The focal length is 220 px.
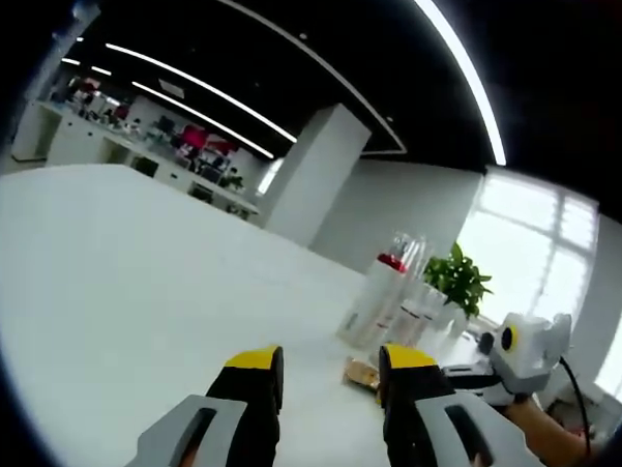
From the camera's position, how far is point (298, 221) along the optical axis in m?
2.91

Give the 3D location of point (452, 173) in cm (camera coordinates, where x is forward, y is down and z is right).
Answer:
(247.1, -85.6, 191.4)

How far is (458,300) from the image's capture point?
0.74m

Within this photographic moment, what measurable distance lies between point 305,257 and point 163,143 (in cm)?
490.8

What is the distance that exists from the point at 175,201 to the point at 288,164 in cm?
261.2

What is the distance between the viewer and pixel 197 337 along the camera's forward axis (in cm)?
14.4

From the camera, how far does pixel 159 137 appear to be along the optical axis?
373.2 cm

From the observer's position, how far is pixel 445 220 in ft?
7.67

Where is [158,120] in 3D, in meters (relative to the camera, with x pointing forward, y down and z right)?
(3.750, -2.702, -3.635)

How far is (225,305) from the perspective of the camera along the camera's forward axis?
0.22 meters

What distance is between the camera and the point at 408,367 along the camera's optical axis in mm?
75

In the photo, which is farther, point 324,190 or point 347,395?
point 324,190

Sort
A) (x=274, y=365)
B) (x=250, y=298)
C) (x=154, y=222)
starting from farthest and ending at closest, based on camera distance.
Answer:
(x=154, y=222) → (x=250, y=298) → (x=274, y=365)

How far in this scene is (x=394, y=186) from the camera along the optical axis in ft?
10.48

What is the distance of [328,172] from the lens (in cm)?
290.0

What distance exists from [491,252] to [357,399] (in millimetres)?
2494

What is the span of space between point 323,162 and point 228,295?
2.79 meters

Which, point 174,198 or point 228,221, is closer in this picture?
point 174,198

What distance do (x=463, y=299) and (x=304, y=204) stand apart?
2354mm

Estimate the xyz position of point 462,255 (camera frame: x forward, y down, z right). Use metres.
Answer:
(0.870, 0.096, 0.722)

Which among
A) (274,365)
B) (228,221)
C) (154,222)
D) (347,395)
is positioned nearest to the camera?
(274,365)

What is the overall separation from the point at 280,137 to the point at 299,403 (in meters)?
5.32

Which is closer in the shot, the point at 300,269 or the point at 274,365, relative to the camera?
the point at 274,365
